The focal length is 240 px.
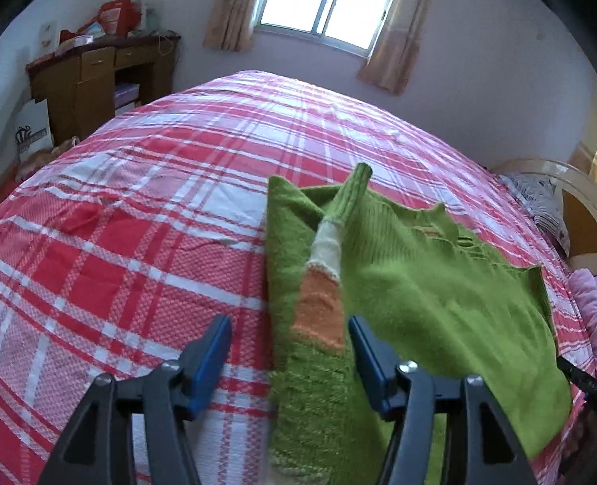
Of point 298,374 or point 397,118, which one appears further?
point 397,118

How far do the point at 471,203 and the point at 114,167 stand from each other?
0.605 metres

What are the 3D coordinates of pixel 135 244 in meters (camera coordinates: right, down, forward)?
(-0.098, 0.000, 0.122)

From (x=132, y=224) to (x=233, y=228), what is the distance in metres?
0.070

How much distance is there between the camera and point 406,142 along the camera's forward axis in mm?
588

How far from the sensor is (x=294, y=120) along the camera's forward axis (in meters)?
0.389

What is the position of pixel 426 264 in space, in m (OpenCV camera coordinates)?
(0.109, 0.017, 0.185)

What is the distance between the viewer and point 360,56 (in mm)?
1441

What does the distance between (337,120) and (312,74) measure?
150.7 cm

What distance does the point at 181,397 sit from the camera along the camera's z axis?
58 mm

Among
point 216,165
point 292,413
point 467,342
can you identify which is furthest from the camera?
point 216,165

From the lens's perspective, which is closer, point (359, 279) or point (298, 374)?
point (298, 374)

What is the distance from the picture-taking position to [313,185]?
236mm

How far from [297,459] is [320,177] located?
9.62 inches

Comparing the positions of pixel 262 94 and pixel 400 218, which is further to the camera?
pixel 262 94

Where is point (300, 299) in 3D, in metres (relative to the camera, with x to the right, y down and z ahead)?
(0.001, 0.025, 0.106)

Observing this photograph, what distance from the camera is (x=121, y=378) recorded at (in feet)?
0.241

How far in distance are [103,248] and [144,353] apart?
7.2 centimetres

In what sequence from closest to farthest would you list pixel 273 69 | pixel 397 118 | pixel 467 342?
pixel 467 342, pixel 397 118, pixel 273 69

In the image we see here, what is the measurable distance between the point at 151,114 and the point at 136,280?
306 mm

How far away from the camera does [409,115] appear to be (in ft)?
5.562

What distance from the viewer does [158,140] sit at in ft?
0.697

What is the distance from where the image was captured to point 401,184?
33.0cm
